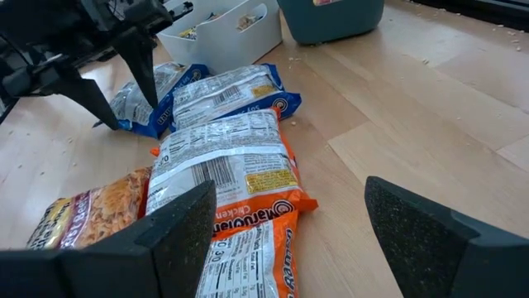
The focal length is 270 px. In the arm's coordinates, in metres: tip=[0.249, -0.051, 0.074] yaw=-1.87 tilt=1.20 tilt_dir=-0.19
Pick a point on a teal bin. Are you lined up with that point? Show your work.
Teal bin: at (342, 19)
Going straight down, the gripper lands at: (320, 284)
Error right in the picture: about 0.082 m
Error up in the picture: about 0.313 m
Picture right, in the arm's axes = (cos(yaw), sin(yaw)) = (cos(-1.87), sin(-1.87)) = (-0.295, -0.956)
Picture up, in the arm's axes = (-sin(yaw), cos(yaw)) = (0.956, -0.295)
Move = error right * picture right + error up * picture up = 0.082 * (-0.295, -0.956) + 0.313 * (0.956, -0.295) = (0.275, -0.171) m
New position = tip + move = (0.249, -0.051) + (0.275, -0.171) = (0.524, -0.222) m
Distance to move = sqrt(0.275^2 + (-0.171)^2) = 0.324 m
Lined up (within 0.02 m)? 0.324 >= 0.02, so no
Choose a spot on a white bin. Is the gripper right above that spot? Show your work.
White bin: at (226, 49)
Going straight down, the gripper lands at: (320, 284)
Error right in the picture: about -0.075 m
Error up in the picture: about 0.286 m
Picture right, in the arm's axes = (cos(yaw), sin(yaw)) = (cos(-1.87), sin(-1.87)) = (-0.295, -0.956)
Picture up, in the arm's axes = (-sin(yaw), cos(yaw)) = (0.956, -0.295)
Move = error right * picture right + error up * picture up = -0.075 * (-0.295, -0.956) + 0.286 * (0.956, -0.295) = (0.296, -0.013) m
New position = tip + move = (0.249, -0.051) + (0.296, -0.013) = (0.545, -0.064) m
Distance to move = sqrt(0.296^2 + (-0.013)^2) = 0.296 m
Lined up (within 0.02 m)? 0.296 >= 0.02, so no
